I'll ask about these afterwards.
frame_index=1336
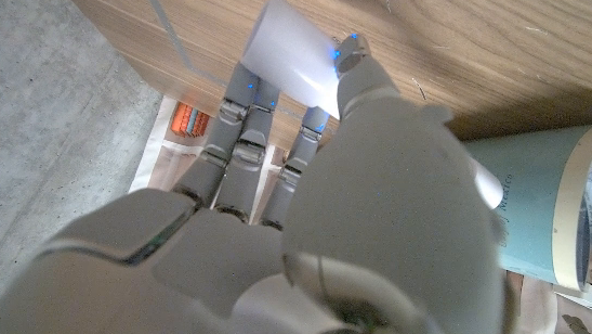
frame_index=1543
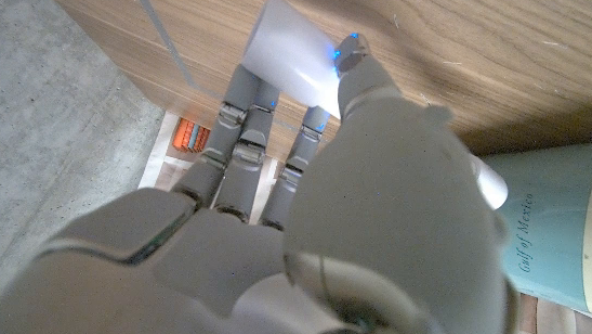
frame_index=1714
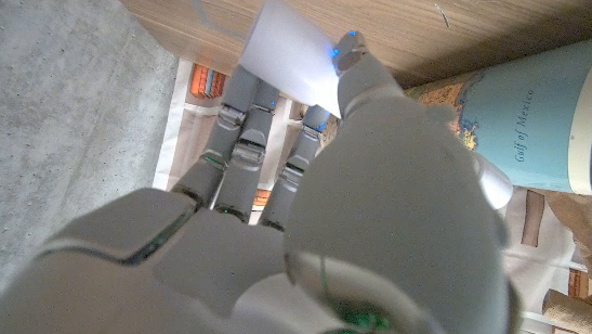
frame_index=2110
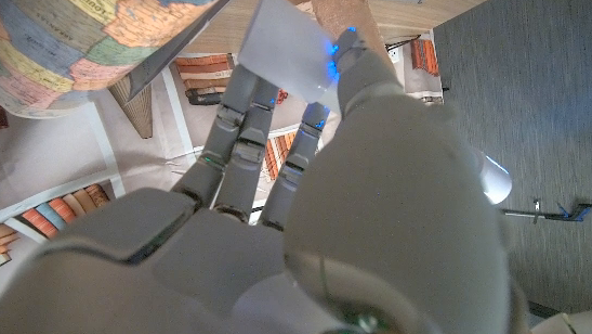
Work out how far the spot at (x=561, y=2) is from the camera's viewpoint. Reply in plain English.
Looking through the camera, the spot at (x=561, y=2) is about 1.295m away.
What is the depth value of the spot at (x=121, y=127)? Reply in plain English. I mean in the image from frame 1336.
The camera sees the spot at (x=121, y=127) at a depth of 0.664m.
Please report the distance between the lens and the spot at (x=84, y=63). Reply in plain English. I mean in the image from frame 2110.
The range from the camera to the spot at (x=84, y=63) is 0.208m.
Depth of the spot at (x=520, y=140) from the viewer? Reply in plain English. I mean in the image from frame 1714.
From the look of it, the spot at (x=520, y=140) is 0.246m from the camera.
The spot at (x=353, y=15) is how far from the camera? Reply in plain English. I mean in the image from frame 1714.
Looking through the camera, the spot at (x=353, y=15) is about 0.326m away.
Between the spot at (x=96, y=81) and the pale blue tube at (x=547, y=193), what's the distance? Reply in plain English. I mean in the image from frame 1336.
The spot at (x=96, y=81) and the pale blue tube at (x=547, y=193) are 0.775m apart.
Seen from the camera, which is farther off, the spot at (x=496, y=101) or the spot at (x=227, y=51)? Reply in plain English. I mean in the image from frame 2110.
Between the spot at (x=496, y=101) and the spot at (x=227, y=51), the greater distance from the camera belongs to the spot at (x=496, y=101).
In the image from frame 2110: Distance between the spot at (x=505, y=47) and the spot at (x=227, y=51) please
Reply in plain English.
Going straight from the spot at (x=505, y=47) to the spot at (x=227, y=51) covers 1.756m.
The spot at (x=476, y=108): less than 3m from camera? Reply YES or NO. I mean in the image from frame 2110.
YES
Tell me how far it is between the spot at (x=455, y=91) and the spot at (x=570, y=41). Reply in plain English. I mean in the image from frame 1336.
The distance from the spot at (x=455, y=91) to the spot at (x=570, y=41) is 0.087m.
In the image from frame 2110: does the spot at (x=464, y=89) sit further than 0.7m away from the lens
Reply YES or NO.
YES
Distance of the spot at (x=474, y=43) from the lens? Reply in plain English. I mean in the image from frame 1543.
The camera depth at the spot at (x=474, y=43) is 0.192m.
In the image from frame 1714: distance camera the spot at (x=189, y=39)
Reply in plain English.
The spot at (x=189, y=39) appears at a camera distance of 0.585m.
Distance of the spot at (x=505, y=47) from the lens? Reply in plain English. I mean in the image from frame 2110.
The spot at (x=505, y=47) is at a depth of 1.495m.
